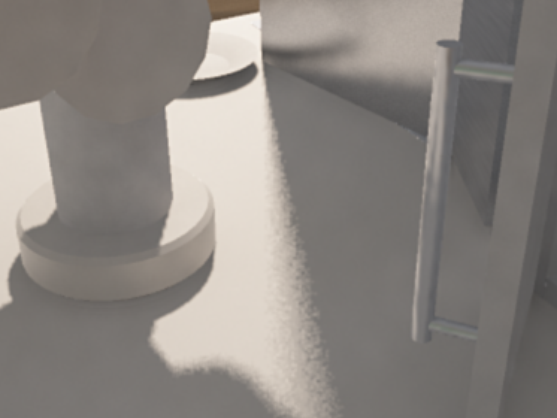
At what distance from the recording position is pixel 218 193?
633 millimetres

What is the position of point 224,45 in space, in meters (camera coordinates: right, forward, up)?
(-0.062, 0.890, 0.186)

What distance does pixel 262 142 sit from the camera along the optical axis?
0.71 metres

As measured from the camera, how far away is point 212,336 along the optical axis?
19.20 inches

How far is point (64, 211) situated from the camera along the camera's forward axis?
1.714 feet

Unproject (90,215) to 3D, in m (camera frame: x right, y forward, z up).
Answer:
(-0.123, 0.512, -0.004)

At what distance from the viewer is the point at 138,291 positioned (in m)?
0.51

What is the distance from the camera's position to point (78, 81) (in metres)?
0.43

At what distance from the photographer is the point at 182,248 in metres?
0.52

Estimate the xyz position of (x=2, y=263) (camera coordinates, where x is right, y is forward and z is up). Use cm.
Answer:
(-19.5, 55.3, -3.8)

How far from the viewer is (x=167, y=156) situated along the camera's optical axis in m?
0.53

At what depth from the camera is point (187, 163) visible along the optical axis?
0.68m
